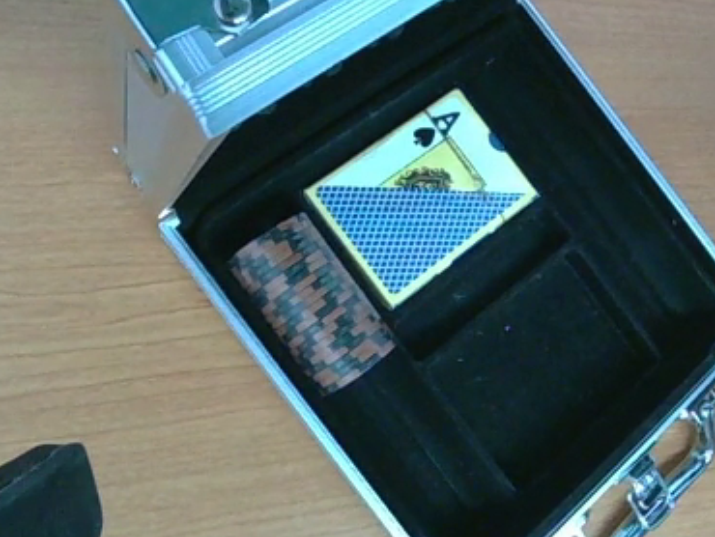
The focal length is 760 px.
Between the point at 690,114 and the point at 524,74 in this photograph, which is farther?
the point at 690,114

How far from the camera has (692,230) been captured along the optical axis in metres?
0.353

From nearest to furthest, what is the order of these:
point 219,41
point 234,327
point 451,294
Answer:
point 219,41, point 234,327, point 451,294

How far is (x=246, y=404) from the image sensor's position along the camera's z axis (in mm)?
340

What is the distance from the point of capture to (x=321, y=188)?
336 mm

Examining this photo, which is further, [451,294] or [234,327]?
[451,294]

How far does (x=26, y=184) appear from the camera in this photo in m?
0.339

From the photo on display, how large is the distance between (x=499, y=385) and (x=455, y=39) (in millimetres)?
162

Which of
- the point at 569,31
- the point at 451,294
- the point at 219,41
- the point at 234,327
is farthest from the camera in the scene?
the point at 569,31

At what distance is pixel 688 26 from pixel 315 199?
0.251 meters

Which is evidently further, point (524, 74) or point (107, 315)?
point (524, 74)

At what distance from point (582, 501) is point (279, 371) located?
0.141 meters

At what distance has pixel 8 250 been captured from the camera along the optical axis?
334mm

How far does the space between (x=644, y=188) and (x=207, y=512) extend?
250mm

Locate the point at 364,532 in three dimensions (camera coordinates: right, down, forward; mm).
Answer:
(4, 115, 339)

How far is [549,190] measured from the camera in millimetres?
359

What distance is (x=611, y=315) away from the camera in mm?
357

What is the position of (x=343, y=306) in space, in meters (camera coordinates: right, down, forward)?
(-0.005, 0.015, 0.310)

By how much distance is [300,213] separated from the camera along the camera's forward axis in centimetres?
33.5

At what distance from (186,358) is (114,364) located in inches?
1.14

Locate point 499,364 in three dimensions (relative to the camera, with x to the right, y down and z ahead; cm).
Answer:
(6.5, 4.4, 34.5)

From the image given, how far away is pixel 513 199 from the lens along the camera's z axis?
35.1 cm

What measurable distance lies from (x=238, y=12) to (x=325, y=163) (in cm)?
22.2
